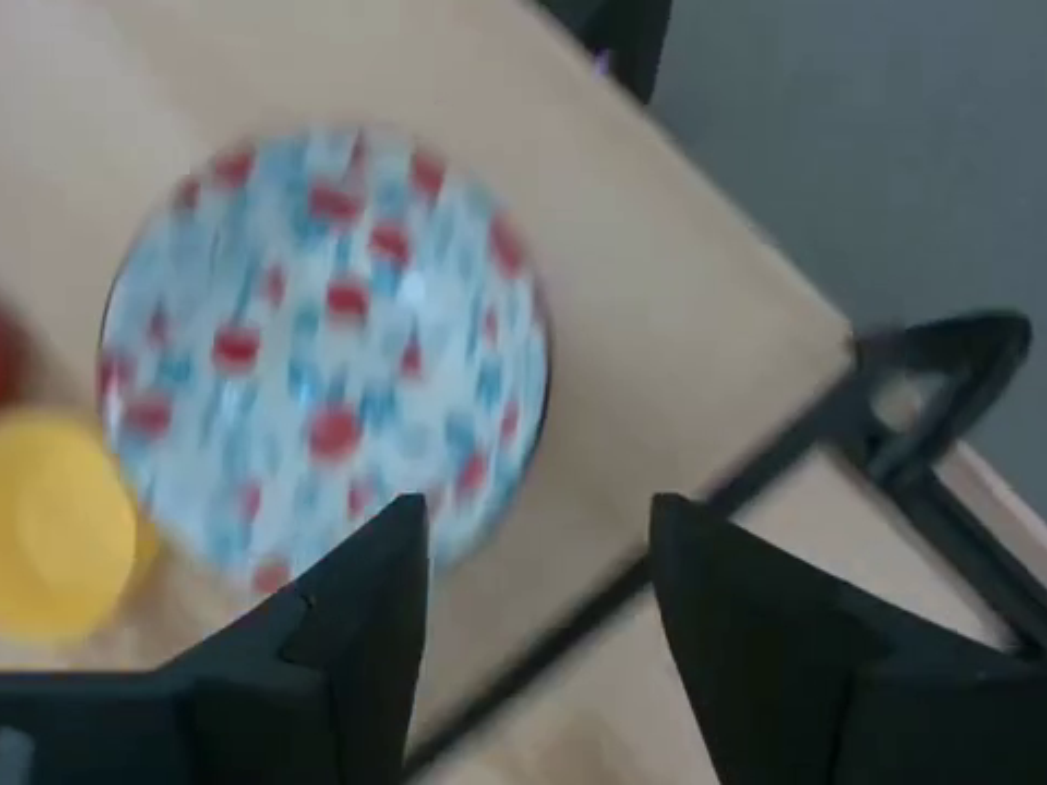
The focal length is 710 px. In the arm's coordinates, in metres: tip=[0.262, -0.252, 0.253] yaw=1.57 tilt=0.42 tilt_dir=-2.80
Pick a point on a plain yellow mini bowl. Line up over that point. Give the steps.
Plain yellow mini bowl: at (40, 535)
Going straight down, the gripper lands at: (562, 467)
Gap right in the picture: about -0.306 m
Gap up in the picture: about -0.052 m
Picture right, in the arm's axes = (cos(yaw), sin(yaw)) = (cos(1.57), sin(1.57)) = (0.001, 1.000)
Picture up, in the arm's axes = (-sin(yaw), cos(yaw)) = (-1.000, 0.001)
Move = gap right * picture right + gap up * picture up = -0.306 * (0.001, 1.000) + (-0.052) * (-1.000, 0.001) = (0.052, -0.306) m
Target = tip + move = (0.262, -0.252) + (0.052, -0.306) = (0.314, -0.558) m
Length of the move = sqrt(0.052^2 + (-0.306)^2) = 0.310 m
Lined up before the move (within 0.02 m)? 0.310 >= 0.02, so no
